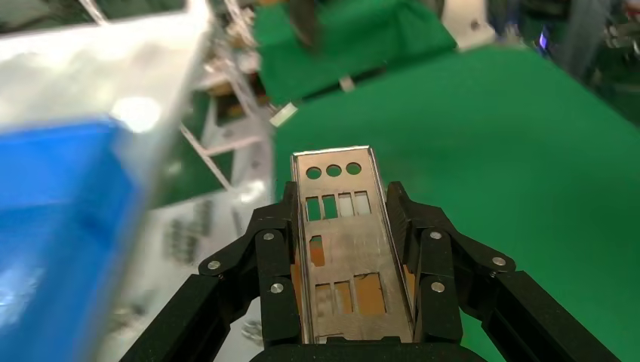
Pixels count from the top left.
sensor-to-spot at (498, 78) distance: 0.62 m
camera range gap the spot at (529, 59) over the spot at (502, 131): 0.09 m
camera-to-spot at (575, 294) distance: 0.36 m
the spot at (575, 294) to the spot at (445, 96) dist: 0.39 m
depth of the spot at (509, 215): 0.44 m
depth to the spot at (445, 96): 0.62 m
